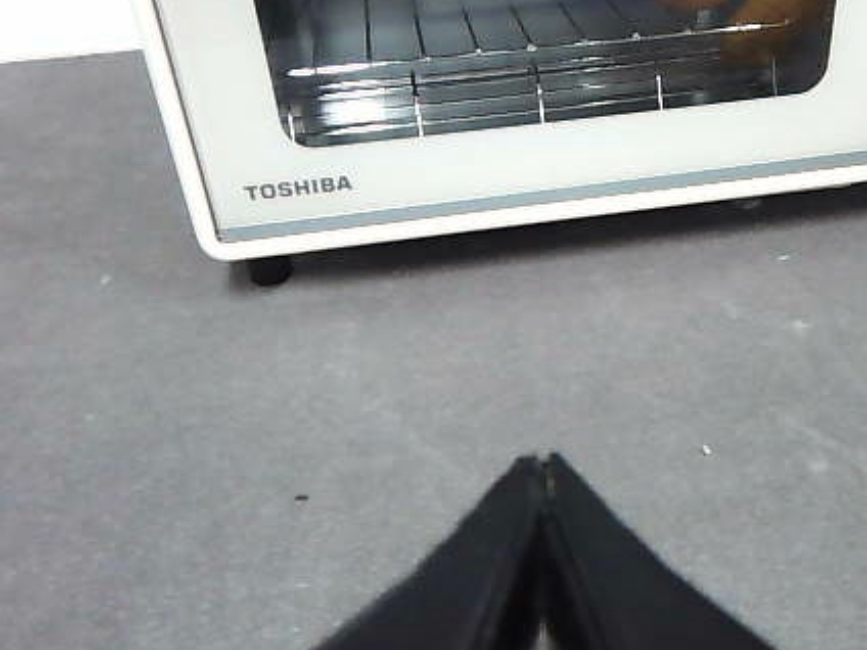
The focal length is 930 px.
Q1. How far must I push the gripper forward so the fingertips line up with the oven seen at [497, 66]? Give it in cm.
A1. about 26.1 cm

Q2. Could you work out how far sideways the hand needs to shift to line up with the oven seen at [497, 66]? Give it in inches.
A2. left by 0.7 in

